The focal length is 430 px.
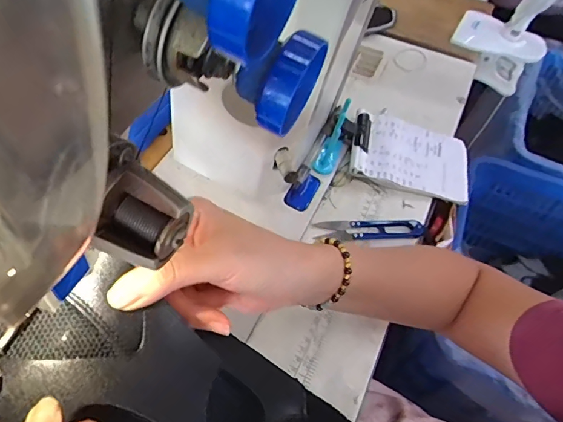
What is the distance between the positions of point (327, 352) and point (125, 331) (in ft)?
0.774

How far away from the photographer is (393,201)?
51.5 centimetres

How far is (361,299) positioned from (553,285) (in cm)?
84.0

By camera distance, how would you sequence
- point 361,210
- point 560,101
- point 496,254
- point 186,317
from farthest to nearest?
point 560,101, point 496,254, point 361,210, point 186,317

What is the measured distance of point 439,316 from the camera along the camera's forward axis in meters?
0.371

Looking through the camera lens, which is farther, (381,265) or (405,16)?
(405,16)

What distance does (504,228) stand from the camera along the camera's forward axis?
100.3 centimetres

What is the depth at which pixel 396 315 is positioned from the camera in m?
0.366

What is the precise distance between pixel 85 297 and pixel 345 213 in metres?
0.336

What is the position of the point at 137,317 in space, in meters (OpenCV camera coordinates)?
(-0.071, 0.052, 0.212)

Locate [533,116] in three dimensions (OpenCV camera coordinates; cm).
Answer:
(75.1, -28.2, 129.0)

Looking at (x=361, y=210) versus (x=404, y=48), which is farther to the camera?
(x=404, y=48)

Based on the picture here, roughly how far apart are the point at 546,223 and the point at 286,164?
0.726 metres

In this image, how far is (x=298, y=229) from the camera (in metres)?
0.481

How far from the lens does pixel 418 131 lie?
1.881 ft

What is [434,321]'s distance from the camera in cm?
37.6

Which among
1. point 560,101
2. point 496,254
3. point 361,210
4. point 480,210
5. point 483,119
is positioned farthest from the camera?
point 560,101

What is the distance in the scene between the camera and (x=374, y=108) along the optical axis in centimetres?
67.5

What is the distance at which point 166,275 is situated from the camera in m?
0.209

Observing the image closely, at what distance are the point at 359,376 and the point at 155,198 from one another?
0.343 m

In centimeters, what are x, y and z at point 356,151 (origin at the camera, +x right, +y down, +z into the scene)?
(9.2, -7.3, 52.7)

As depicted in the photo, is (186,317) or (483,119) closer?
(186,317)

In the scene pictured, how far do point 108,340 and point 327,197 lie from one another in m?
0.344
